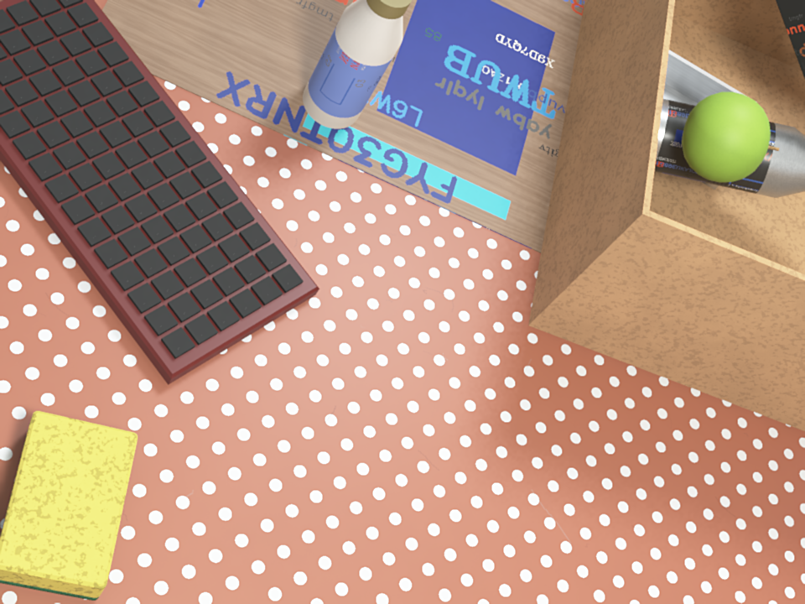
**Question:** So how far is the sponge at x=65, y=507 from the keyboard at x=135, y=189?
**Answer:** Between the sponge at x=65, y=507 and the keyboard at x=135, y=189, the distance is 236 millimeters.

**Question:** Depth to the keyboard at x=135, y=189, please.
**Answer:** From the lens, the keyboard at x=135, y=189 is about 881 millimeters away.

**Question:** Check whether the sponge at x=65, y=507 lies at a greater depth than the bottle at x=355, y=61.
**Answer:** No.

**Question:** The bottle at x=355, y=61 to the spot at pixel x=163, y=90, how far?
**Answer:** The 3D distance between the bottle at x=355, y=61 and the spot at pixel x=163, y=90 comes to 141 millimeters.

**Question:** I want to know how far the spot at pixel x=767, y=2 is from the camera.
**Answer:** From where the picture was taken, the spot at pixel x=767, y=2 is about 1147 millimeters away.

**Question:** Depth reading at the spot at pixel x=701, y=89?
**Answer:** The depth of the spot at pixel x=701, y=89 is 1119 millimeters.

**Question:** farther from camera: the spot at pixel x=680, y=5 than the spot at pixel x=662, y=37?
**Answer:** Yes.

